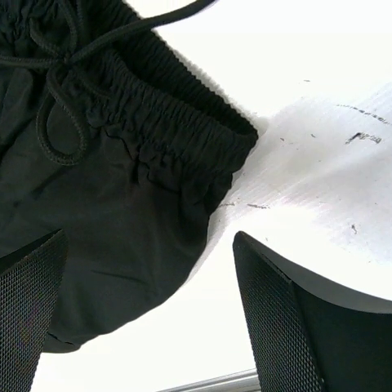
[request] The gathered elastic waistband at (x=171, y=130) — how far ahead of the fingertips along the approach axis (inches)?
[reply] 2.0 inches
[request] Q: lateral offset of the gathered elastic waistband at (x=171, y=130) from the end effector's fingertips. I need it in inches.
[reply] 0.4 inches right
